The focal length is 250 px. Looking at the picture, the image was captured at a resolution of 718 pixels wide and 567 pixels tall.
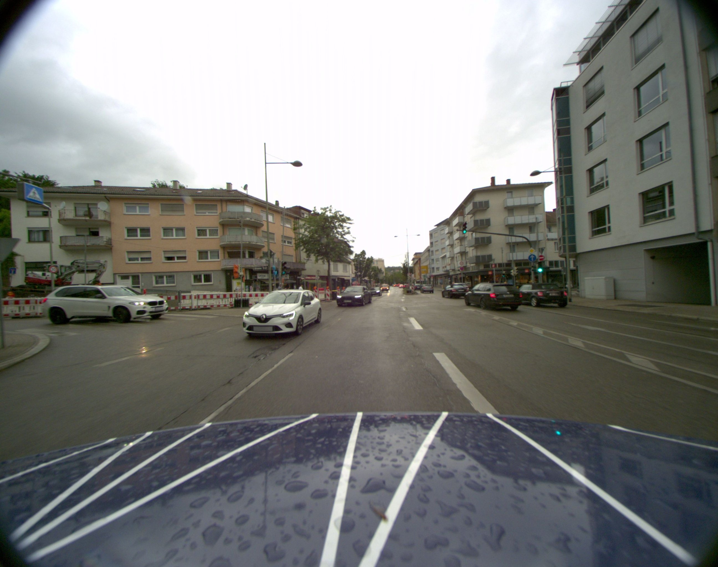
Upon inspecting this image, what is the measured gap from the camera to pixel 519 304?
1200 cm

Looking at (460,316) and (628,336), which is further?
(460,316)

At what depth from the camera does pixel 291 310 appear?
312 inches

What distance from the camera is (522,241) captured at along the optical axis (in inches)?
1548

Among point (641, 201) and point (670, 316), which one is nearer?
point (670, 316)

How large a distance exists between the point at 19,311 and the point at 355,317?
2032 centimetres

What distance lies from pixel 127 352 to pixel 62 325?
8226 millimetres

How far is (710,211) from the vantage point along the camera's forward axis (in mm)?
11226

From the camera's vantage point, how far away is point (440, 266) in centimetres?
7879

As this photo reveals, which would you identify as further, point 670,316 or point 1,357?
point 670,316

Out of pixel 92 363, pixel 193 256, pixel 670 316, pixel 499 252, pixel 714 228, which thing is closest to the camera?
pixel 92 363

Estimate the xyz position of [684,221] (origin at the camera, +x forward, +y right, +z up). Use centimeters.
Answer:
(1223, 1569, 315)

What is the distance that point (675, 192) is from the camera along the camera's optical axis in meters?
12.5

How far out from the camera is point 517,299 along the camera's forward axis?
12114 mm

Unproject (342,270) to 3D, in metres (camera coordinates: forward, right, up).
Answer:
(52.02, -3.68, 3.28)

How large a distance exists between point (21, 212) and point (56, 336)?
32108 mm

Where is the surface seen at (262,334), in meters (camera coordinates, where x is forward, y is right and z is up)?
(7.20, -2.81, -1.37)

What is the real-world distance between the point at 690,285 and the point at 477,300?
11814 millimetres

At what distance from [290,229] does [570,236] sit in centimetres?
3298

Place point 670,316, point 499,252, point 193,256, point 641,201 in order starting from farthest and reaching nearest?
point 499,252 → point 193,256 → point 641,201 → point 670,316

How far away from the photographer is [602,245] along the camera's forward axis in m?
17.1

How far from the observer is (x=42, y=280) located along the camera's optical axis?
23.4 metres

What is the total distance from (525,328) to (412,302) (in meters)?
12.0
